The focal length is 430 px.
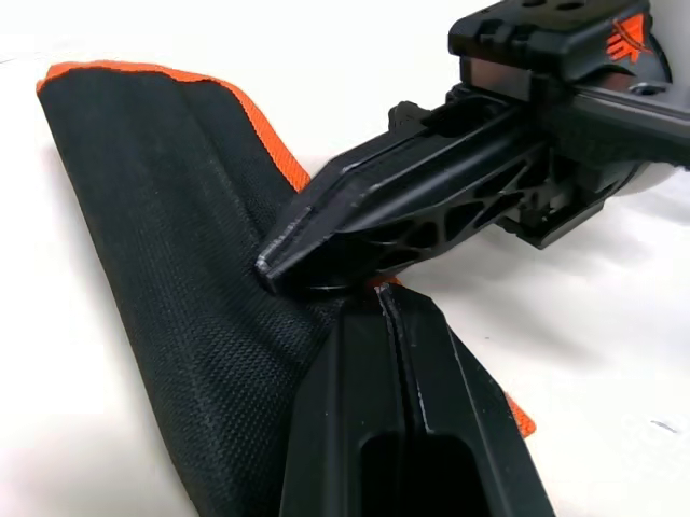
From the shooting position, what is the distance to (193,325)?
9.0 centimetres

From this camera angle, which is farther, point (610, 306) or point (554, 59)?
point (610, 306)

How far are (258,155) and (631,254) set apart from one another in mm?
140

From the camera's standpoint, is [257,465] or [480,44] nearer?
[257,465]

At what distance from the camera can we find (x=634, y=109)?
0.288 feet

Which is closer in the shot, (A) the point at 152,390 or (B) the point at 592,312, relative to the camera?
(A) the point at 152,390

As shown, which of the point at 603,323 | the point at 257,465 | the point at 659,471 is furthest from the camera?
the point at 603,323

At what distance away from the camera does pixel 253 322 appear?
0.09 meters

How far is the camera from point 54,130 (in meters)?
0.15

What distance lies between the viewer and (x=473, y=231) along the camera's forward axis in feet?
0.35

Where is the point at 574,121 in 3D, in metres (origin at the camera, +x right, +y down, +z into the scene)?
(0.051, -0.031, 0.094)

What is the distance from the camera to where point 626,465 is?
0.10 meters

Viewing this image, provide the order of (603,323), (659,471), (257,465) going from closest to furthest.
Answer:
(257,465) → (659,471) → (603,323)

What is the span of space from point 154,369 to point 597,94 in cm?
11.2

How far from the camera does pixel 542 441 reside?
0.10 meters

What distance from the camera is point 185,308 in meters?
0.09

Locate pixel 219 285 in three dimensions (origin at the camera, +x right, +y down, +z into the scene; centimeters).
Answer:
(-2.9, 0.7, 9.9)

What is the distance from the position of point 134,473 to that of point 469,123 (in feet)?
0.37

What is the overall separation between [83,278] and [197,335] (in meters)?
0.07

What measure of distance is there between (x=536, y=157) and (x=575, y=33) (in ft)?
0.09

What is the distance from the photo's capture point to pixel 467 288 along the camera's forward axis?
136 mm

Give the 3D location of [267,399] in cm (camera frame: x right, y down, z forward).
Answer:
(-1.5, 2.7, 8.1)

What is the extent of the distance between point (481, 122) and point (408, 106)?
46 mm
